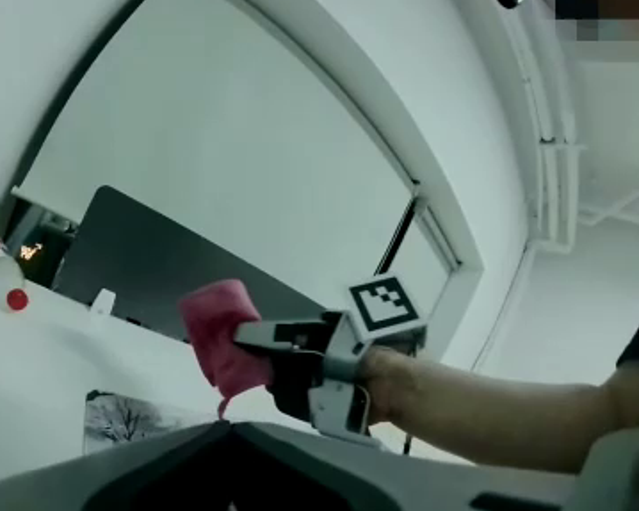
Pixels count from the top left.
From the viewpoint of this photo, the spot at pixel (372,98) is 39.9 inches away.
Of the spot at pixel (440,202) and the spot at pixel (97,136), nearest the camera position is the spot at pixel (97,136).
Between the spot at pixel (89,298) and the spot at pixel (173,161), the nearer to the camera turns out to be the spot at pixel (89,298).
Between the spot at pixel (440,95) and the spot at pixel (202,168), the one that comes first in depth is the spot at pixel (202,168).
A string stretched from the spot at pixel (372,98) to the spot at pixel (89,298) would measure 44.6 inches.
